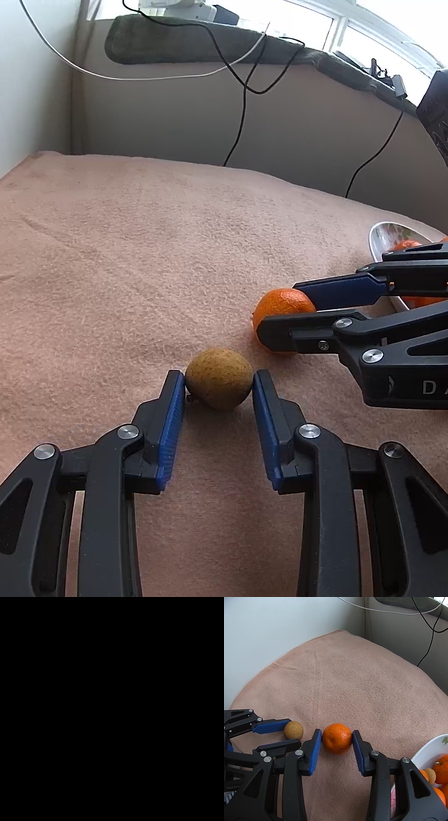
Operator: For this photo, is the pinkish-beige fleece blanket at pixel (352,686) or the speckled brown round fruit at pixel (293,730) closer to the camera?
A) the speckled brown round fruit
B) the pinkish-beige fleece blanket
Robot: A
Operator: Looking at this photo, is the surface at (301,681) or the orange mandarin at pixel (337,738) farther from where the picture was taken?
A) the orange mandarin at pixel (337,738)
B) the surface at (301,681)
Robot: B
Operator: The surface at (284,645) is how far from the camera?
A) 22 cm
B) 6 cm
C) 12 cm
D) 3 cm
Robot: A
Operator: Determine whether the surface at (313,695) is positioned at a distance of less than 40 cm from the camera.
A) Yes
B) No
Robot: A
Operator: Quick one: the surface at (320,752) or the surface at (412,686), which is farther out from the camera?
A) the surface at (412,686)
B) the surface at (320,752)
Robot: A
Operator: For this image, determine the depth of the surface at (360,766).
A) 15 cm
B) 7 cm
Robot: B
